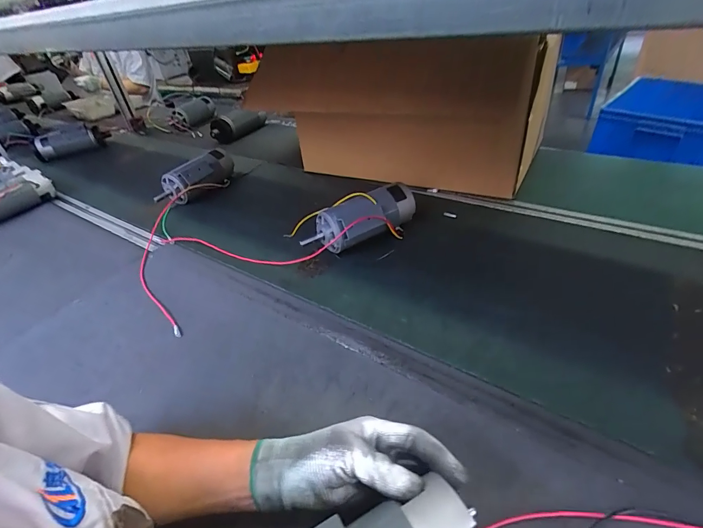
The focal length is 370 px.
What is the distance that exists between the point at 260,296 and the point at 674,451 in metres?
0.551

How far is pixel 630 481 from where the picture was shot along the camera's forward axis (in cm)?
35.1

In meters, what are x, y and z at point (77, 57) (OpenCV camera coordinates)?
(-1.575, -1.185, 2.151)

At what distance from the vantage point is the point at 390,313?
1.840ft

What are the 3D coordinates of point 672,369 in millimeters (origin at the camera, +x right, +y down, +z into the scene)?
(385, 127, 449)

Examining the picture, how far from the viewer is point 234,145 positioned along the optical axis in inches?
50.76

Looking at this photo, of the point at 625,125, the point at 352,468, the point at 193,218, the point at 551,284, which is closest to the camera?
the point at 352,468

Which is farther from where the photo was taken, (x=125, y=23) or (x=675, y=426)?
(x=125, y=23)

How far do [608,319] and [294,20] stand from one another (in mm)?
536

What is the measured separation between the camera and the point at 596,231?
67.7 cm

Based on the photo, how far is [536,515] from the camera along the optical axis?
1.110 ft

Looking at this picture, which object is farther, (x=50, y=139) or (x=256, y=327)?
(x=50, y=139)

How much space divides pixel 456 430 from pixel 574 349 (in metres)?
0.204

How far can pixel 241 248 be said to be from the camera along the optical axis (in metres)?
0.741

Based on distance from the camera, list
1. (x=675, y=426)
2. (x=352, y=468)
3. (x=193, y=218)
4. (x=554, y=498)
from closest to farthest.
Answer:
(x=352, y=468) < (x=554, y=498) < (x=675, y=426) < (x=193, y=218)

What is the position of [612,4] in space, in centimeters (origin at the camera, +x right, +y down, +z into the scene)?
(14.4, -14.3, 20.7)

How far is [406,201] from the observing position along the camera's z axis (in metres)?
0.726

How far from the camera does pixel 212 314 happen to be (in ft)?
1.968

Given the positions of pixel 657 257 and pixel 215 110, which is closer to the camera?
pixel 657 257

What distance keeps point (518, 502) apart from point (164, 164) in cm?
138.1

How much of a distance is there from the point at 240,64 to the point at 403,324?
154.5cm

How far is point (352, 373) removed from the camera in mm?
484

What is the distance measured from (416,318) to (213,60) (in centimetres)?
163.9
